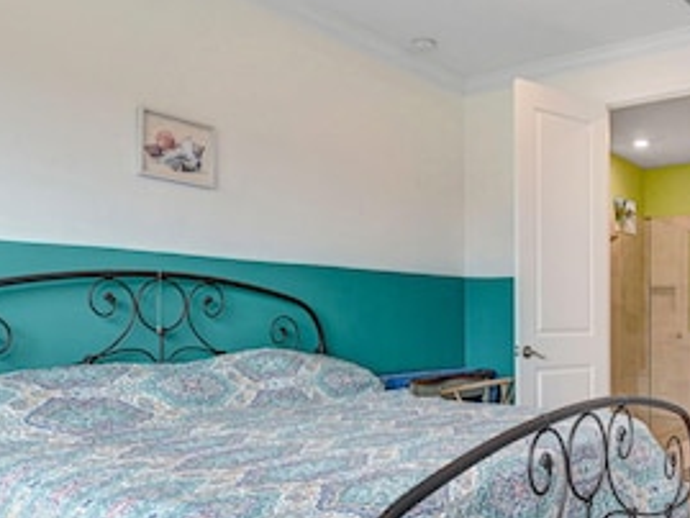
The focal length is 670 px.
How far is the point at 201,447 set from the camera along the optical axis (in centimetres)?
206

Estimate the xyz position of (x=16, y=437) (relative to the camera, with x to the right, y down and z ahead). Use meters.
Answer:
(-0.94, 0.55, 2.23)

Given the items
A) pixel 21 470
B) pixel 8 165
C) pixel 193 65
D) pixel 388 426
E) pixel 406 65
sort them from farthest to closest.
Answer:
pixel 406 65
pixel 193 65
pixel 8 165
pixel 388 426
pixel 21 470

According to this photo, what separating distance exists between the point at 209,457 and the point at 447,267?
115 inches

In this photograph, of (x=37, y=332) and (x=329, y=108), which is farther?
(x=329, y=108)

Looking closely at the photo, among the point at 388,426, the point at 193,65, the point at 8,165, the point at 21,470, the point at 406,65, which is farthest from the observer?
the point at 406,65

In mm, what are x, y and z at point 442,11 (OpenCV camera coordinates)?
(572, -1341, 3753)

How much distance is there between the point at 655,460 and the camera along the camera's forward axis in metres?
2.12

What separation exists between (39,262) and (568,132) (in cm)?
278

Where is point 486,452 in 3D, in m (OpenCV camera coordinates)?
(0.30, 0.41, 1.36)

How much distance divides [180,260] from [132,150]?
1.67 feet

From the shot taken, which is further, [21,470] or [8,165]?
[8,165]

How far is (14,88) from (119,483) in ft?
6.04

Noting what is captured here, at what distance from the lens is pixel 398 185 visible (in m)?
4.29

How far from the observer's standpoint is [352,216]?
4010 mm

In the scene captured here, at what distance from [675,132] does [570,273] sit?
7.07 feet

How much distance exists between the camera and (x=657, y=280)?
5875 millimetres

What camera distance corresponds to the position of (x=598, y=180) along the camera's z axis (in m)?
3.98

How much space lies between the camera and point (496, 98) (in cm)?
465

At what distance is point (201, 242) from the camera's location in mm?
3370

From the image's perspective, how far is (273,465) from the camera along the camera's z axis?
5.78 ft

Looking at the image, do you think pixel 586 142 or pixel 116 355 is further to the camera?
pixel 586 142

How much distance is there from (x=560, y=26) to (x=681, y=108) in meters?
1.43
